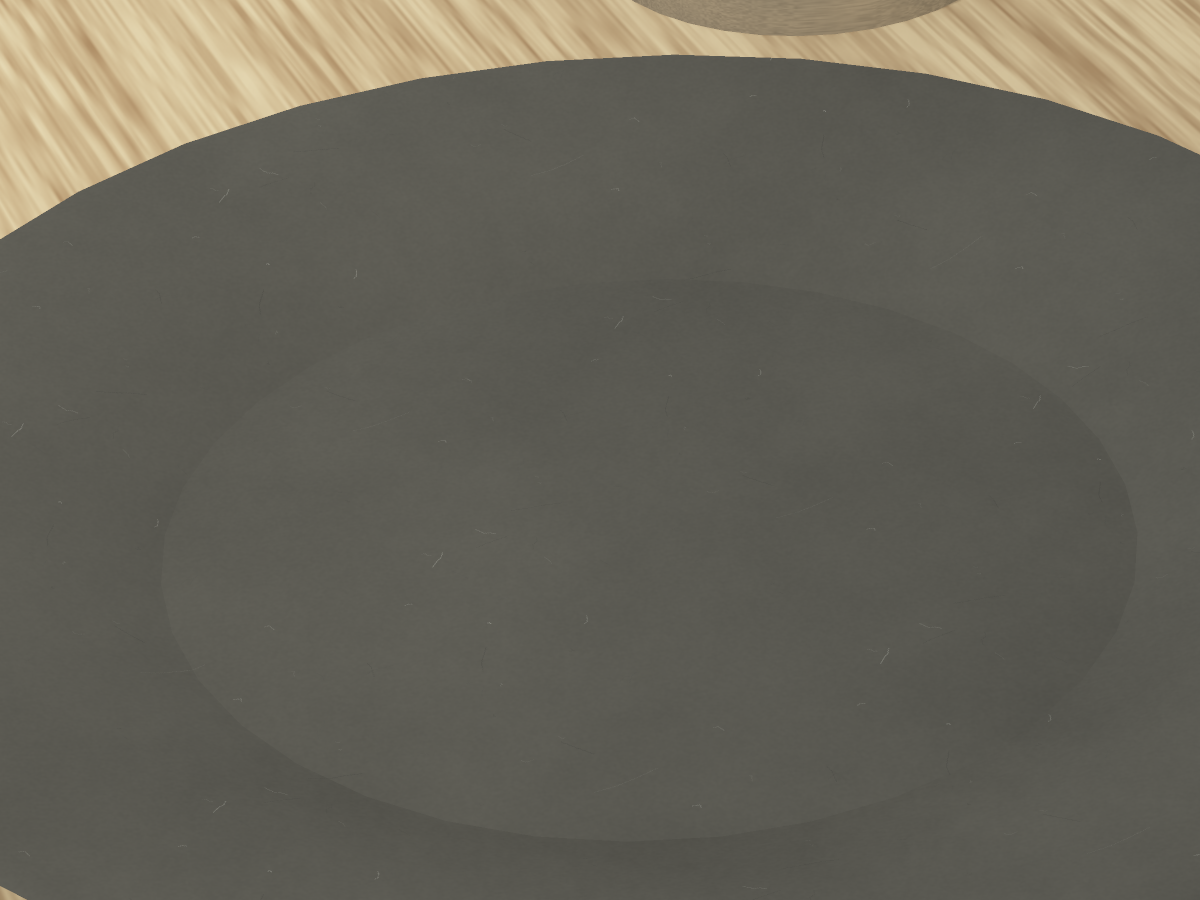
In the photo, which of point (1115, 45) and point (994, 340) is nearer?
point (994, 340)

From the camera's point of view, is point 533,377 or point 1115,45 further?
point 1115,45

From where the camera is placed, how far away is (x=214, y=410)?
2.194ft

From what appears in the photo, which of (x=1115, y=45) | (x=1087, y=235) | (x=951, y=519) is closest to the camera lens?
(x=951, y=519)

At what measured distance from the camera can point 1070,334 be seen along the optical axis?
0.674 metres

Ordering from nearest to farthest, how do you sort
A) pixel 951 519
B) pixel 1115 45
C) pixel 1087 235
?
pixel 951 519 < pixel 1087 235 < pixel 1115 45

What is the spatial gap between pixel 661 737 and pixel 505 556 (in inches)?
1.97

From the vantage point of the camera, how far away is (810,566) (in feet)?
2.067

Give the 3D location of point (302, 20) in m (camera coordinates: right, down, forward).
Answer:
(-0.054, -0.078, 0.786)

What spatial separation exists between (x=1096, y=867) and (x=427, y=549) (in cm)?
12.7

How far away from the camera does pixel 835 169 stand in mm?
711

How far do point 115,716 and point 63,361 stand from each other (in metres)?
0.090

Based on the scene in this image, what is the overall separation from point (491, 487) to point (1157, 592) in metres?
0.103

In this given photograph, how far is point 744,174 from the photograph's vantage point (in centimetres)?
71.2

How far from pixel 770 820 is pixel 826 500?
3.01 inches

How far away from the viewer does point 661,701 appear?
60.4 cm

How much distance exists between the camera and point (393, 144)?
2.357ft

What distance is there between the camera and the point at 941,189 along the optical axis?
2.310 ft

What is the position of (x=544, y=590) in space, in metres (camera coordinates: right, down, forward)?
(-0.008, 0.020, 0.628)

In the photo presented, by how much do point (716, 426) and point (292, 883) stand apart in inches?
5.14

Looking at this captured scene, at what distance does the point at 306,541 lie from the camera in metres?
0.640

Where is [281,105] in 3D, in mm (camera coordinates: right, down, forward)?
(-56, -61, 760)
